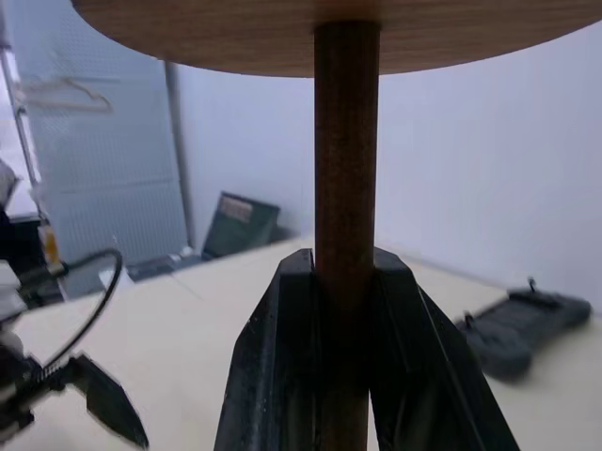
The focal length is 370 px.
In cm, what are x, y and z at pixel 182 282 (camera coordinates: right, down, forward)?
(-20.8, 10.6, 68.3)

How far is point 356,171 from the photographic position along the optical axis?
71mm

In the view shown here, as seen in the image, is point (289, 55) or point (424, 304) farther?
point (289, 55)

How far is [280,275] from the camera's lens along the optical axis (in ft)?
0.243

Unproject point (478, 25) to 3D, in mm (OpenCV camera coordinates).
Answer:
(36, -40, 73)

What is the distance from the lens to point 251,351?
0.062 m

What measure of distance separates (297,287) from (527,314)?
495 millimetres

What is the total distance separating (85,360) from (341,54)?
0.248 metres

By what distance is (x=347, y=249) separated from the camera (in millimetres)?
72

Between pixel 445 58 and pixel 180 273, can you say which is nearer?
pixel 445 58

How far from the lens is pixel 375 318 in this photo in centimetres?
7.0

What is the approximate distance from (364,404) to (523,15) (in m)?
0.082

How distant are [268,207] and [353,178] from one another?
0.913m

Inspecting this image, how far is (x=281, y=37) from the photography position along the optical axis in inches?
3.07

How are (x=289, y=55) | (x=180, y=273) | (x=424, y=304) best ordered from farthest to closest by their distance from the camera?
(x=180, y=273)
(x=289, y=55)
(x=424, y=304)

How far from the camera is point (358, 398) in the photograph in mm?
77

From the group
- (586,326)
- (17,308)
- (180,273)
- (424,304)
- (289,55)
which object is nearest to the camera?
(424,304)

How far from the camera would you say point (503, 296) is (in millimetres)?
560

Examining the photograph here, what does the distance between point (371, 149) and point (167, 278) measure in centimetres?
69.0

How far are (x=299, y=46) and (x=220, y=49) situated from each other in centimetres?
1.9

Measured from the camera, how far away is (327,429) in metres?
0.078

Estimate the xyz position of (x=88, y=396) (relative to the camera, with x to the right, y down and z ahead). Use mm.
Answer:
(-130, 108, 232)

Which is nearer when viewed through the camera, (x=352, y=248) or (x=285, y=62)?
(x=352, y=248)
